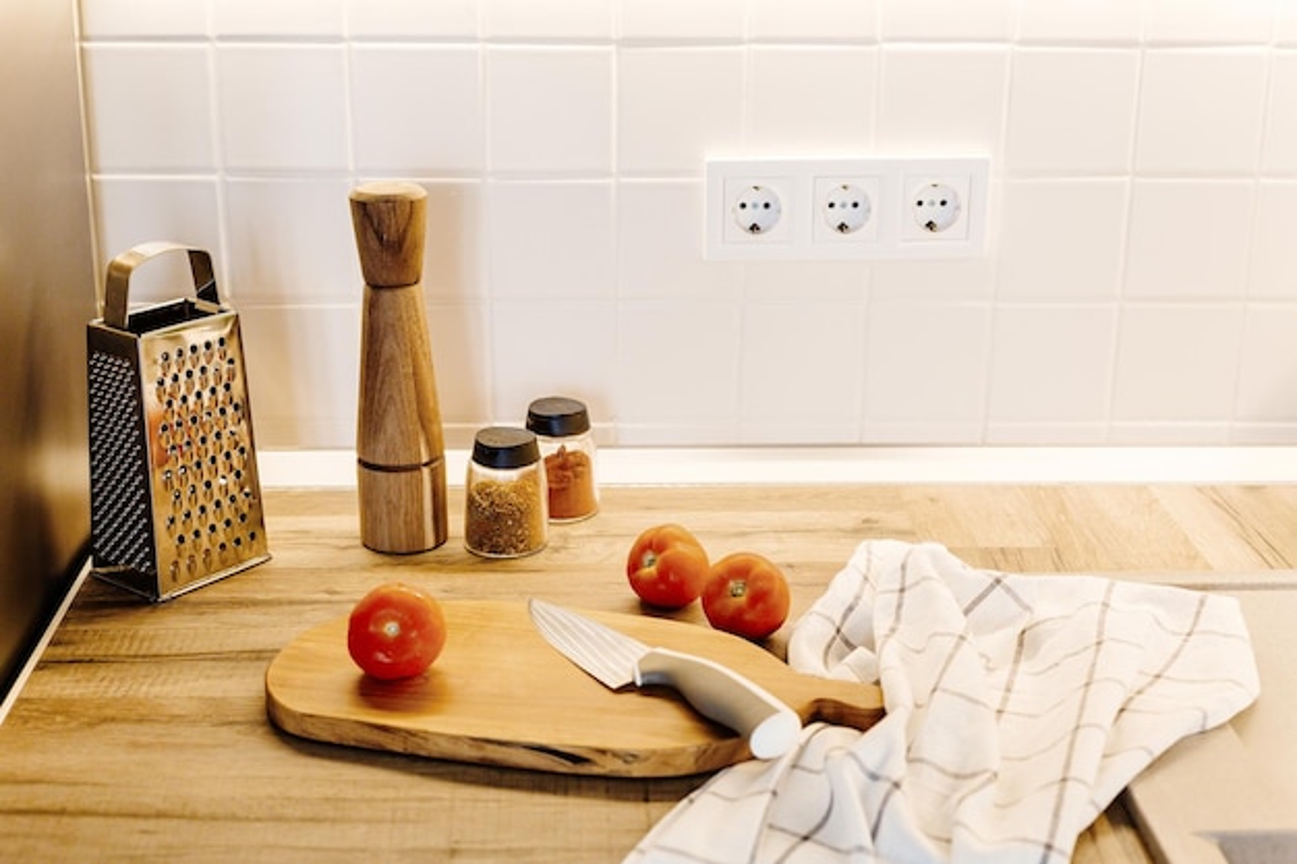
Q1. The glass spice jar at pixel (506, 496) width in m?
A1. The span of the glass spice jar at pixel (506, 496) from edge to edge is 0.06 metres.

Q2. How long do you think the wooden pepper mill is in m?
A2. The actual length of the wooden pepper mill is close to 0.26 metres.

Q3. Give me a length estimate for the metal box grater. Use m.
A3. The maximum extent of the metal box grater is roughly 0.23 metres.

